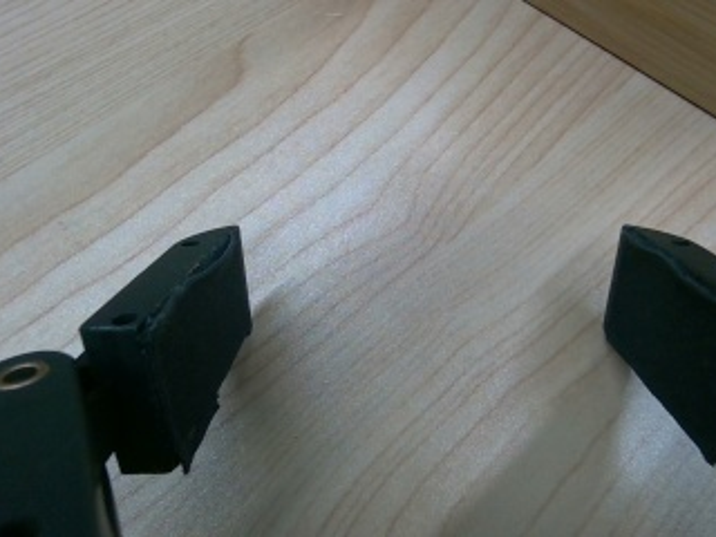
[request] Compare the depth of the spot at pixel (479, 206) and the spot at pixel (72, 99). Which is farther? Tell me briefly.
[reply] The spot at pixel (72, 99).
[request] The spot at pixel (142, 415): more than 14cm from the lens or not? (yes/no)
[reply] No
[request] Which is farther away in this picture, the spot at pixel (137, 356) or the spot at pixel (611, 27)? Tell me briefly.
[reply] The spot at pixel (611, 27), by depth.
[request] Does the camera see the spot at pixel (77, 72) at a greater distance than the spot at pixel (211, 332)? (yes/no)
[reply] Yes
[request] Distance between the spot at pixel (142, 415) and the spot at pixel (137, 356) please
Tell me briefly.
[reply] roughly 0.8cm
